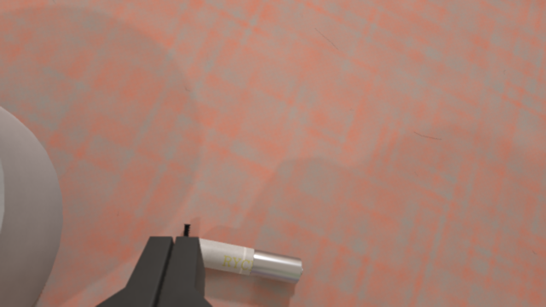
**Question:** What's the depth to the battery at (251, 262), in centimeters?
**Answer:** Depth: 15.1 centimeters.

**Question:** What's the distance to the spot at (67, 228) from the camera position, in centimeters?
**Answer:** It's 15.1 centimeters away.

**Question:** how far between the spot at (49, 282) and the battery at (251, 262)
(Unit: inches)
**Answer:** Roughly 3.0 inches in a straight line.

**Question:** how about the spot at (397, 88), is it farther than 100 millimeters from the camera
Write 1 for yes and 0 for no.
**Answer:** 1

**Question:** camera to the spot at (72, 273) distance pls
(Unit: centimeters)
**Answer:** About 14.8 centimeters.

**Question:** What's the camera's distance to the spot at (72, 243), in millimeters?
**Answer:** Roughly 150 millimeters from the viewpoint.

